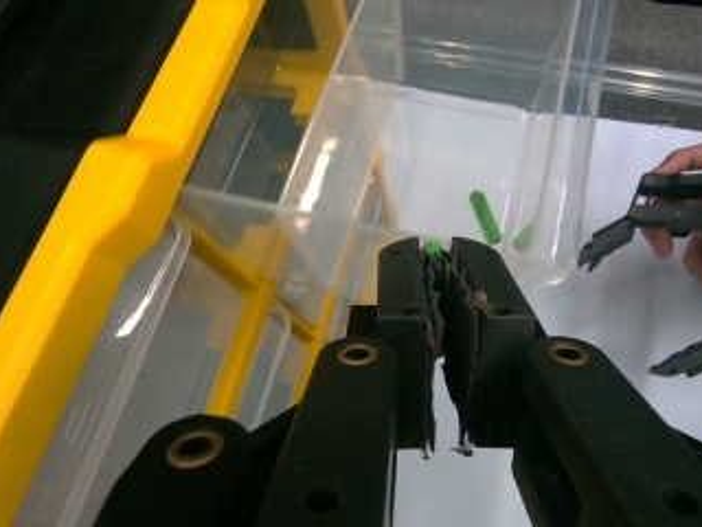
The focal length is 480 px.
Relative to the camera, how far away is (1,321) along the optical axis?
0.352ft

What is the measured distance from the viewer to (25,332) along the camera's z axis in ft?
0.346

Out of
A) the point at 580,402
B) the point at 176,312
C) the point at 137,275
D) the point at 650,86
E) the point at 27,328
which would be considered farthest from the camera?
the point at 650,86

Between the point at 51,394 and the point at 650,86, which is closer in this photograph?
the point at 51,394

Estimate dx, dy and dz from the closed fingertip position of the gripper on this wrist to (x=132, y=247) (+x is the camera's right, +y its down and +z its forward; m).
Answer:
(-0.072, -0.012, 0.009)

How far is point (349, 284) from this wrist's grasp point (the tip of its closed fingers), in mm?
74

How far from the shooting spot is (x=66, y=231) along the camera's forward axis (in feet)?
0.370

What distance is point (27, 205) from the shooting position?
0.389 ft

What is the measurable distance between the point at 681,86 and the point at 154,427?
4.642 feet

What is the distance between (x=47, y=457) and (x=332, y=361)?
0.272 ft

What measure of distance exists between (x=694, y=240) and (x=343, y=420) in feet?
1.178

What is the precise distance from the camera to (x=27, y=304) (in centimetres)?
10.8

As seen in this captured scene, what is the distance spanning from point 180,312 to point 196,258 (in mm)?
19

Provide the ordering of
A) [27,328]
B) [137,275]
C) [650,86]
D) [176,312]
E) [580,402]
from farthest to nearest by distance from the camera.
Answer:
[650,86]
[176,312]
[137,275]
[27,328]
[580,402]

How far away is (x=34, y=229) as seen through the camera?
116mm

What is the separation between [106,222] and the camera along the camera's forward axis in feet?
0.375

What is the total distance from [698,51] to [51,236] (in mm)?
1545

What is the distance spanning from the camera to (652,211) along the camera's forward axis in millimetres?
281

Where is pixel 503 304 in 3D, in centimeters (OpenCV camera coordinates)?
(2.7, 0.7, 8.1)

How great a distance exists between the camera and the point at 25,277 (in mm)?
110

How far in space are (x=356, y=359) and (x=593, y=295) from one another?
0.378 m

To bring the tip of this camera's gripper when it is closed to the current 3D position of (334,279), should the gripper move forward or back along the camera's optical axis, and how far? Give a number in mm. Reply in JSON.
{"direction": "forward", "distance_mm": 70}

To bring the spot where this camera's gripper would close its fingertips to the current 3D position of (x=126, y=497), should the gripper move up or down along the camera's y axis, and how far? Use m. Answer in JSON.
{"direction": "down", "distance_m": 0.018}

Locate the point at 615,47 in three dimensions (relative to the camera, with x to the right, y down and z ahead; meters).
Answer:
(0.711, -0.582, 1.219)

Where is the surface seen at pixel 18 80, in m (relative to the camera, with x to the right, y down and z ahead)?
(-0.096, -0.053, 0.146)

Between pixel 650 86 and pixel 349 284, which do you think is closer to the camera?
pixel 349 284
